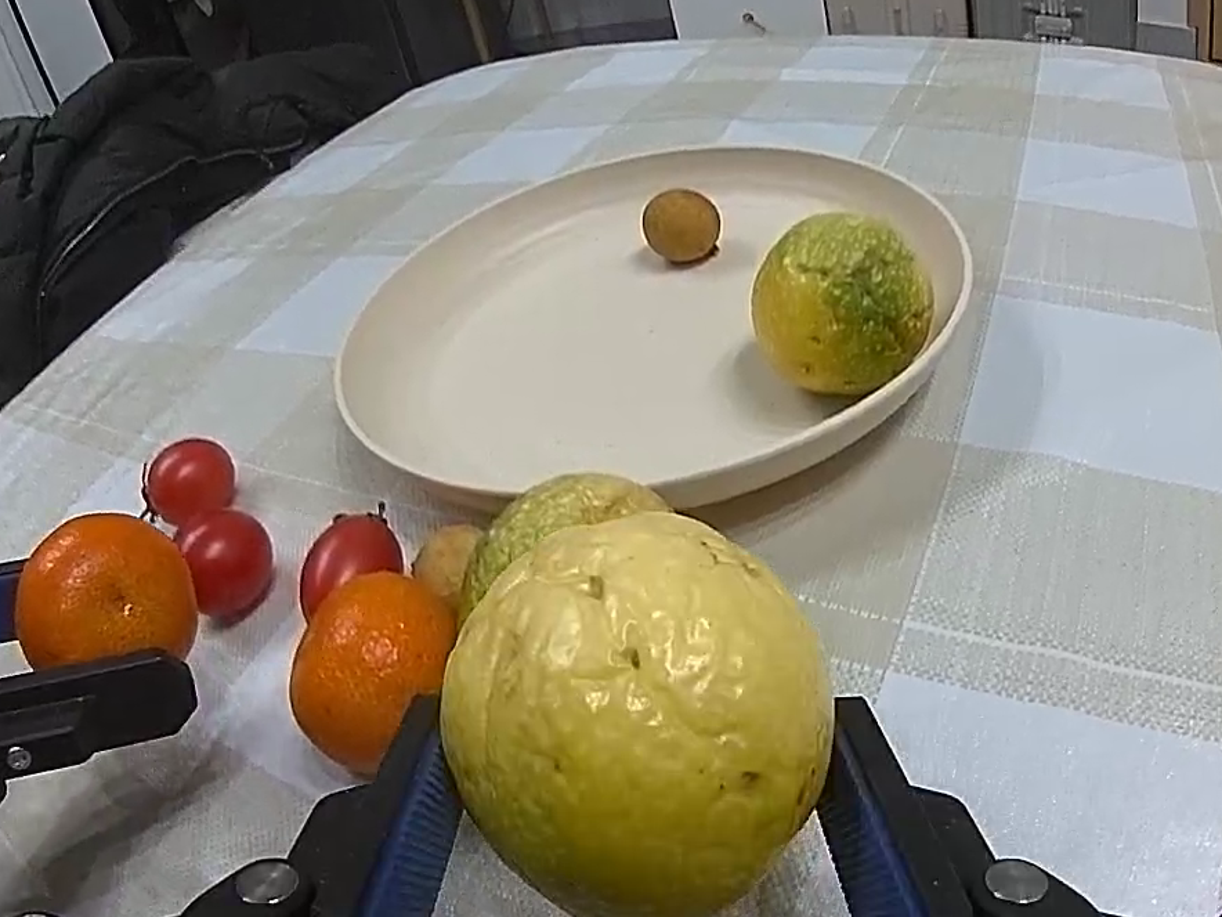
**Question:** Would the horizontal pixel coordinate of the centre be larger than that of the dark coat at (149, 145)?
(A) no
(B) yes
**Answer:** B

**Question:** A vertical partition drawn in the image halfway between the dark coat and the large yellow wrinkled fruit at (640, 701) splits the picture in two. Which part holds the dark coat: right or left?
(A) left
(B) right
**Answer:** A

**Question:** Adding atmospheric haze in post, where far objects fade toward gray, which of the dark coat or the round tomato at (195, 476) would keep more of its original color?
(A) the round tomato
(B) the dark coat
**Answer:** A

**Question:** Which of the round tomato at (195, 476) or the large yellow wrinkled fruit at (640, 701) would come nearer the other if slid leftward in the camera's view?
(A) the round tomato
(B) the large yellow wrinkled fruit
**Answer:** B

